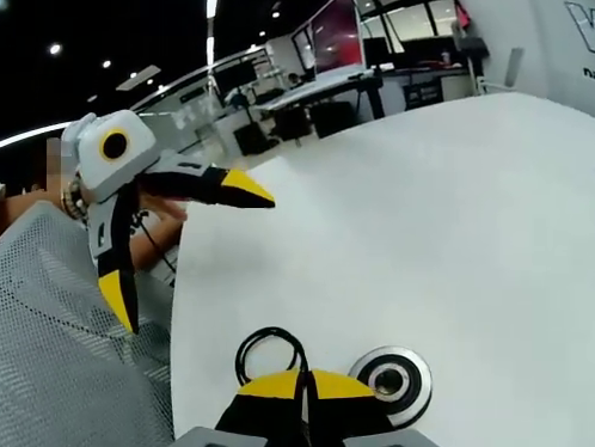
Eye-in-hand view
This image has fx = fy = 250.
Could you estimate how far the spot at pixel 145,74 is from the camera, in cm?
It's 311.2 cm away.
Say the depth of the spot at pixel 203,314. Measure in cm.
That's 19.8 cm.
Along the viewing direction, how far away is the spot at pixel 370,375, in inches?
That's 4.0 in.
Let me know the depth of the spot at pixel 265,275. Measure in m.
Maybe 0.214 m.
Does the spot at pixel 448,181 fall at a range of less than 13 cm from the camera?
nope
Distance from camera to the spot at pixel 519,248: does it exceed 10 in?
nope
